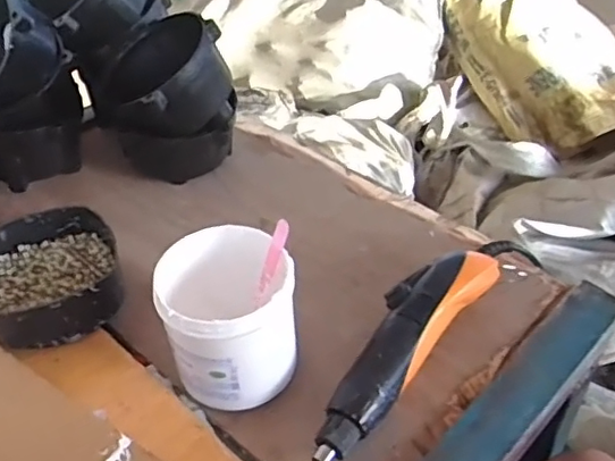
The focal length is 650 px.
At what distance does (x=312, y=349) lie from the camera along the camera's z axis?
1.729 feet

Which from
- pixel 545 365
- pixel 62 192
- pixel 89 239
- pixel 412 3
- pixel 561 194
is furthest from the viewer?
pixel 412 3

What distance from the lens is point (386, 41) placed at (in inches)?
65.88

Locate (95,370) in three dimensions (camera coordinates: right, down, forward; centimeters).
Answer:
(-16.7, 11.0, 50.9)

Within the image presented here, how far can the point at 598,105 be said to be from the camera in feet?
5.333

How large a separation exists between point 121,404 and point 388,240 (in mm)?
284

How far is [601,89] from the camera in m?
1.665

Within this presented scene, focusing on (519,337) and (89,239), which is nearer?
(519,337)

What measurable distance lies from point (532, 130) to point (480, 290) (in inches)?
48.55

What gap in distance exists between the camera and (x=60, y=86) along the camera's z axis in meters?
0.687

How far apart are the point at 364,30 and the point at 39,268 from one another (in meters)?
1.291

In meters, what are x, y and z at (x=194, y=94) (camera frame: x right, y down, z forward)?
(-0.107, -0.128, 0.619)

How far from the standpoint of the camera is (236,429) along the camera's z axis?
0.477 metres

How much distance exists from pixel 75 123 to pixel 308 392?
1.334 feet

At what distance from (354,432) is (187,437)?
4.77 inches

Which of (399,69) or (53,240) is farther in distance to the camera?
(399,69)

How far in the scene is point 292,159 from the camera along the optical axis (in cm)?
72.7

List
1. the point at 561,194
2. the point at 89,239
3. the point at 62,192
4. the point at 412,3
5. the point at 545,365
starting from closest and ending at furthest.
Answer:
the point at 545,365 → the point at 89,239 → the point at 62,192 → the point at 561,194 → the point at 412,3

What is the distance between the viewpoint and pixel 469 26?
169.6 centimetres

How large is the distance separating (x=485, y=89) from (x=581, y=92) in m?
0.227

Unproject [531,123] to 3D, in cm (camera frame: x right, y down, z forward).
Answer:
(55.7, -26.6, 165.1)

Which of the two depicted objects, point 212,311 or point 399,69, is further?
point 399,69

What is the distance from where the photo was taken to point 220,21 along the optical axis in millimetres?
1851
